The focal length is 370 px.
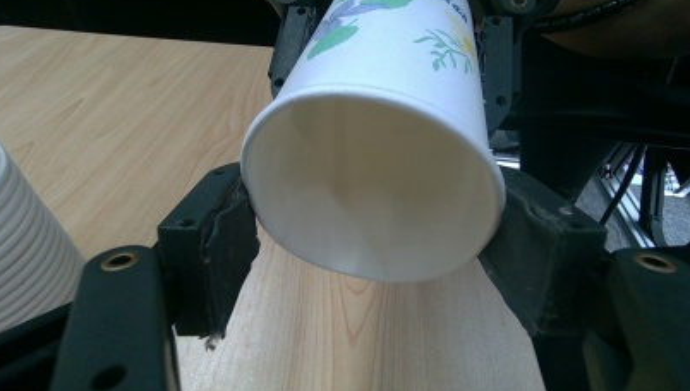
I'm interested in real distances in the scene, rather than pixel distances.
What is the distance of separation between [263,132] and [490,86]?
0.072m

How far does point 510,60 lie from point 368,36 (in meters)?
0.052

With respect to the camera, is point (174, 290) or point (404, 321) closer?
point (174, 290)

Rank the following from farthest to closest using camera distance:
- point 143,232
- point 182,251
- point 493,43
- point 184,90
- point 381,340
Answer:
point 184,90, point 143,232, point 381,340, point 493,43, point 182,251

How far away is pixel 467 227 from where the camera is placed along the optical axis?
79 mm

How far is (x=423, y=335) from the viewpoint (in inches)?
8.17

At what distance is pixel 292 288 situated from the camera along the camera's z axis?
0.224 metres

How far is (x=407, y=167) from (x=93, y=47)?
1.681 feet

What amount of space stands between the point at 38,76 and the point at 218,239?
0.459m

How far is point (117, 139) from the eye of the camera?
0.317 m

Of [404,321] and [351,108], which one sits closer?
[351,108]

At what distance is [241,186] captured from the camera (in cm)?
8.1

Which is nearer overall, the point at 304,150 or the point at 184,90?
the point at 304,150

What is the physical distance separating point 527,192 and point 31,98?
1.481 ft

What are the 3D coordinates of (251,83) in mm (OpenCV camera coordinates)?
(-101, -121, 400)

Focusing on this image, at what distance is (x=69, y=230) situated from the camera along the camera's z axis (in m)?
0.245

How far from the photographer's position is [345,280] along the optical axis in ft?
0.754

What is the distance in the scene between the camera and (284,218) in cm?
8.6

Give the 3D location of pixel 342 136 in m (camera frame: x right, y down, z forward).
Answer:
(-0.001, -0.012, 0.073)

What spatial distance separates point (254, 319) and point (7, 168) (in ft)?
0.434

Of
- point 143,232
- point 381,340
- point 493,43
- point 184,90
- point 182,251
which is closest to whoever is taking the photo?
point 182,251

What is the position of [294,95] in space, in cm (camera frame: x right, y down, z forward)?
(-0.9, -1.8, 6.8)

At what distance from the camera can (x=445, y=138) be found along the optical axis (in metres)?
0.070
